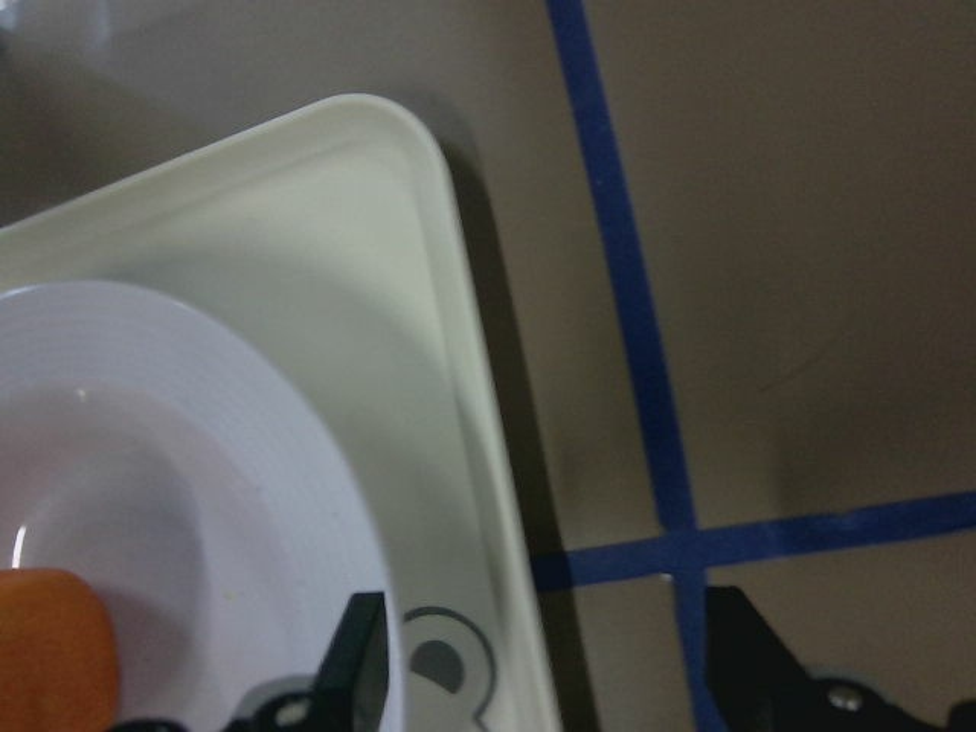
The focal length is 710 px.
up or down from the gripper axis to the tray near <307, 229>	up
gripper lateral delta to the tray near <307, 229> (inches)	left by 2.8
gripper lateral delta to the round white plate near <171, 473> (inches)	left by 4.6
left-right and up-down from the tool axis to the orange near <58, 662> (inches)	left by 5.7 / down by 1.6
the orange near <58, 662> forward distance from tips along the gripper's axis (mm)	53
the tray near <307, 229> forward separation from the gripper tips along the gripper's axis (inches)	3.2
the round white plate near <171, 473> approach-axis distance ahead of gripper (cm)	7.3
